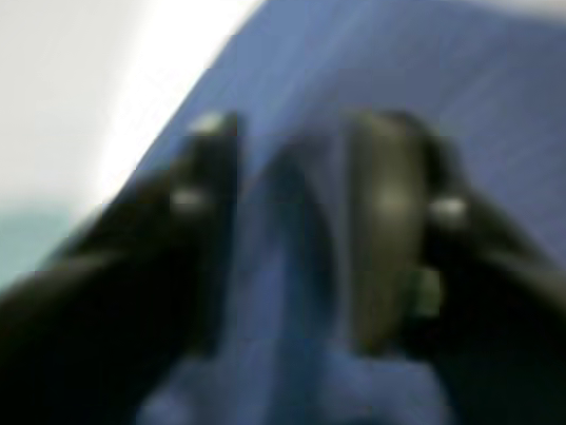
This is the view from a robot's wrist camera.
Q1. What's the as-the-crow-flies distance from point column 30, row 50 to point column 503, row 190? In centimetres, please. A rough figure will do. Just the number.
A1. 15

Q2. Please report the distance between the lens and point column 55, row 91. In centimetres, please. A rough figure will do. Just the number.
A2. 18

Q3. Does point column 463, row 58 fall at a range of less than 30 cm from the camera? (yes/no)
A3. Yes

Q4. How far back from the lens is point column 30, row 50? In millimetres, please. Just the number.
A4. 183

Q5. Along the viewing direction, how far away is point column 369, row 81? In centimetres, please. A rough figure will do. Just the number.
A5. 18

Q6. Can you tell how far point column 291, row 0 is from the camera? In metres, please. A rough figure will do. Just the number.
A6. 0.18

